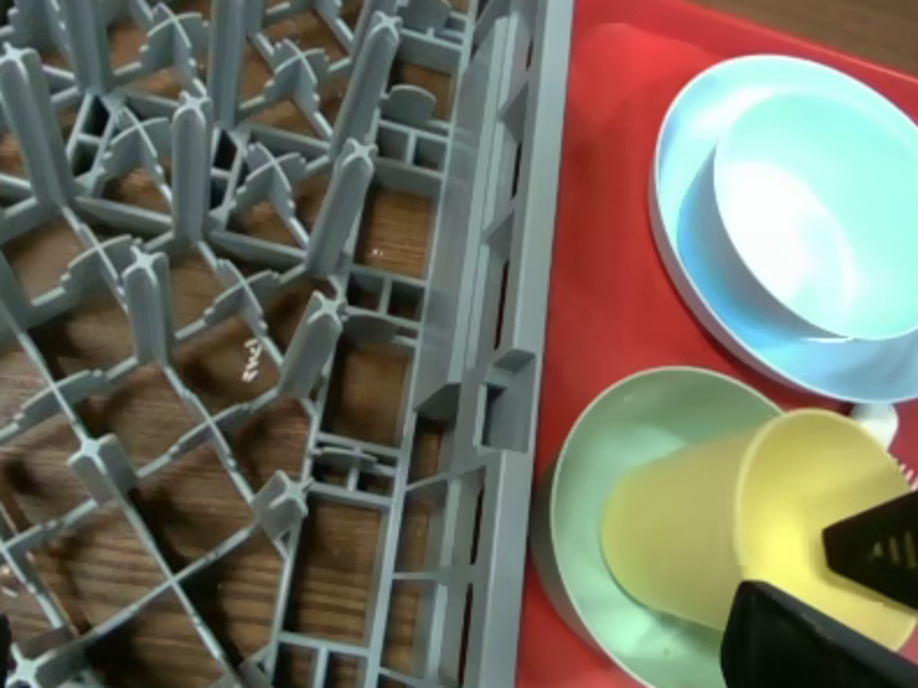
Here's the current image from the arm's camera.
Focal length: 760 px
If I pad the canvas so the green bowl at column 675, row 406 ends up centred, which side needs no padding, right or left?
left
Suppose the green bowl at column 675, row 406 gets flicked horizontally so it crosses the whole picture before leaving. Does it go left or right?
left
